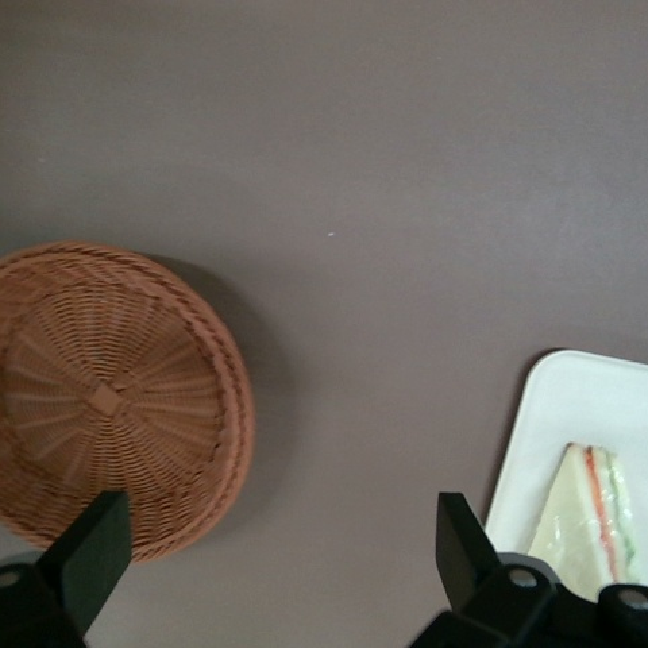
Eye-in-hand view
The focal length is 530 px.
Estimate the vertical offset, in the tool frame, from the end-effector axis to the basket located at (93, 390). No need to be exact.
The up/down offset of the basket located at (93, 390) from the tool axis, in the end effector's frame, is 57 mm down.
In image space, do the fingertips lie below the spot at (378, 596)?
No.
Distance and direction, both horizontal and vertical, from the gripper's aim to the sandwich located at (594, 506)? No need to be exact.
248 mm to the right and 148 mm down to line up with the sandwich located at (594, 506).
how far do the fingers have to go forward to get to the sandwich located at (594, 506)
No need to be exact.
About 268 mm, forward only.
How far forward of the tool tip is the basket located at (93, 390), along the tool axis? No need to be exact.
That'd be 320 mm.
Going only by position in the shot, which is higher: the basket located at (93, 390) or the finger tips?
In the shot, the basket located at (93, 390) appears higher than the finger tips.
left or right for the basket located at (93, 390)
Hmm, left.
